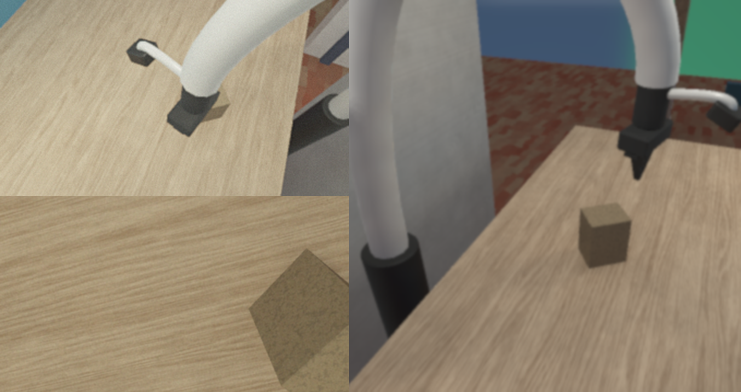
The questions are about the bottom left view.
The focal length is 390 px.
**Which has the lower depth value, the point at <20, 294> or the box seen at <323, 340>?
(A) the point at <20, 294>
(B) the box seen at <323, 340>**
(B)

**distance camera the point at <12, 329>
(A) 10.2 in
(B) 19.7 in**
(A)

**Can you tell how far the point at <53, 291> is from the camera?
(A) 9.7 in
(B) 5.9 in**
(A)

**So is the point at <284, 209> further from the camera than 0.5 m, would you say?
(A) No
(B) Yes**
(A)

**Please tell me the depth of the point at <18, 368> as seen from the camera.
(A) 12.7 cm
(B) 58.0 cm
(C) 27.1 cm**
(C)

